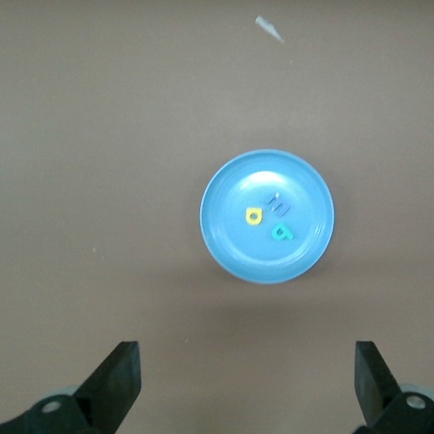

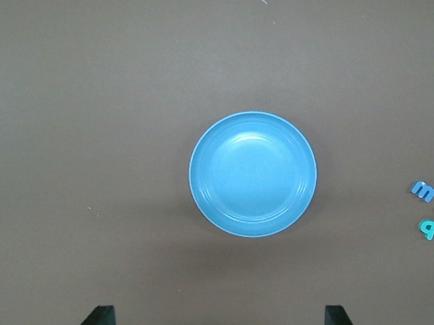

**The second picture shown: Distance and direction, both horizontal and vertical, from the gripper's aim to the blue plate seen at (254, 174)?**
2.6 centimetres to the right and 3.5 centimetres up

